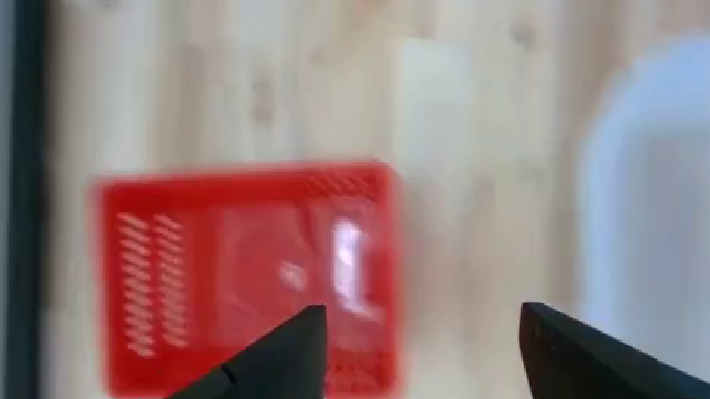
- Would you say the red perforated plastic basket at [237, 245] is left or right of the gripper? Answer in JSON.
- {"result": "left"}
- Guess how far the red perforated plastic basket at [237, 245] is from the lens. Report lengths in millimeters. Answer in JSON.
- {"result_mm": 289}
